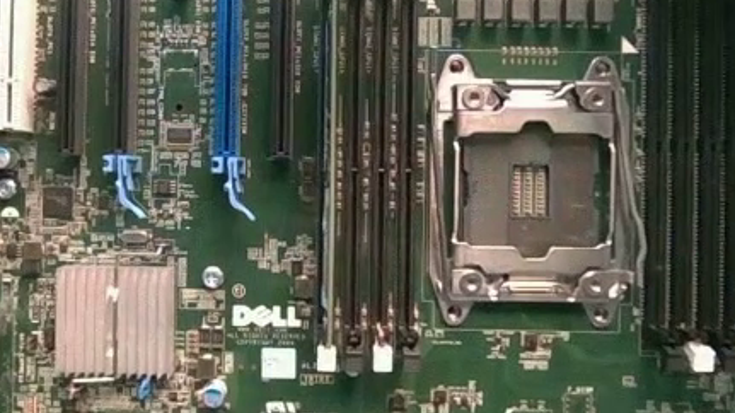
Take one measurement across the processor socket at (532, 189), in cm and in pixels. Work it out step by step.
Physical size ≈ 8.4 cm
Edges: (531, 302), (534, 80)
Apparent size = √((534 - 531)² + (302 - 80)²) = 222 px
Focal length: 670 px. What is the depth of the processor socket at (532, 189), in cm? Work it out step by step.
Depth = focal length · physical size / apparent size = 670 · 8.4 / 222 = 25.4 cm
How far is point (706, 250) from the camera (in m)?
0.252
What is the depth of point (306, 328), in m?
0.261
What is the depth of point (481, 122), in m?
0.252
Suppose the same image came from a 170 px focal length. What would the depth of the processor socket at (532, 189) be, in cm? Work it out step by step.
Depth = focal length · physical size / apparent size = 170 · 8.4 / 222 = 6.4 cm
